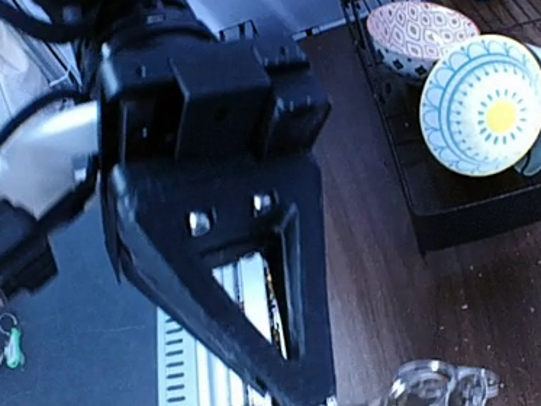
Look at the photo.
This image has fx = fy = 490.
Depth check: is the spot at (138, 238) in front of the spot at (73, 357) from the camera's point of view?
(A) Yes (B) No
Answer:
A
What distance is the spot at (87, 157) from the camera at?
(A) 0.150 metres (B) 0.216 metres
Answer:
A
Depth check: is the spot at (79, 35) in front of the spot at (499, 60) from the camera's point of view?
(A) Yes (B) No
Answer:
A
